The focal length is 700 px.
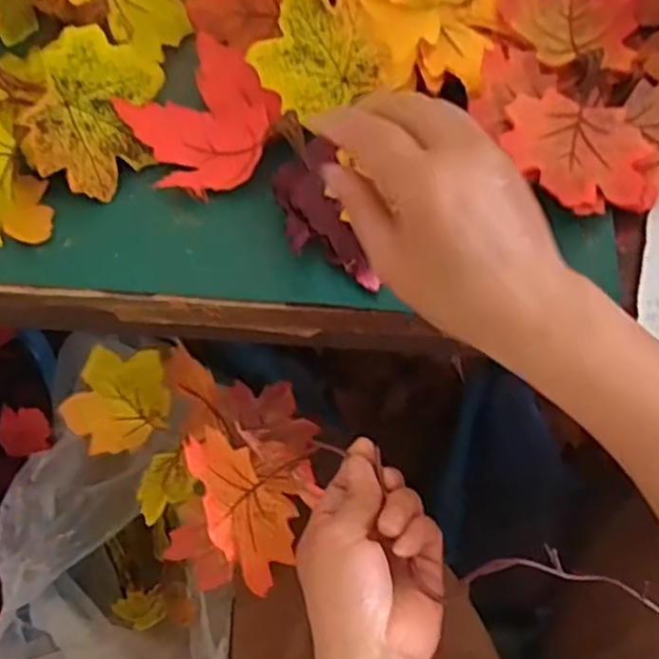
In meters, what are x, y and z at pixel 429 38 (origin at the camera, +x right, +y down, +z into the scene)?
(0.064, -0.183, 0.481)

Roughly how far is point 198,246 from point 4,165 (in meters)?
0.123

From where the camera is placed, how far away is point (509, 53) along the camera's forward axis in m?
0.476

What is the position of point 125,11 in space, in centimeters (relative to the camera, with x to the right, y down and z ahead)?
(-13.3, -20.2, 48.8)

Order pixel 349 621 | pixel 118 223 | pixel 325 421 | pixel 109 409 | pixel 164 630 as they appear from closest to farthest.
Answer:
pixel 349 621
pixel 118 223
pixel 109 409
pixel 164 630
pixel 325 421

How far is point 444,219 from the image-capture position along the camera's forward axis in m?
0.301

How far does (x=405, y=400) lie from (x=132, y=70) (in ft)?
2.092

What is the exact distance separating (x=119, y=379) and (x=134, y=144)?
0.537ft

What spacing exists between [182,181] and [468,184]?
21.3 cm

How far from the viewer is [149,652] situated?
657mm

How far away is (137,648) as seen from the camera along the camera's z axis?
0.652 metres

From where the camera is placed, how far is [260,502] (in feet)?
1.292

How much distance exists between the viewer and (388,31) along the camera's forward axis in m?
0.482

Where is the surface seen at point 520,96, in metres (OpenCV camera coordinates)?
(0.120, -0.143, 0.467)

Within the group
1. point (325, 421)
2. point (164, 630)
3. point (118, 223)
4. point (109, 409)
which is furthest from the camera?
point (325, 421)

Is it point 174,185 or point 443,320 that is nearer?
point 443,320

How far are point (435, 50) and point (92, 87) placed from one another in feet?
0.715

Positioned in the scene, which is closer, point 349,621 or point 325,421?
point 349,621

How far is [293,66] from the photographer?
463mm

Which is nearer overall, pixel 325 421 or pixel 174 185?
pixel 174 185

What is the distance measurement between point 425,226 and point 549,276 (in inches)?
2.44

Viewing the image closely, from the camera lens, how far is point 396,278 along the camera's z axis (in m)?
0.326

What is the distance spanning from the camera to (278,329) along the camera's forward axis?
0.440m
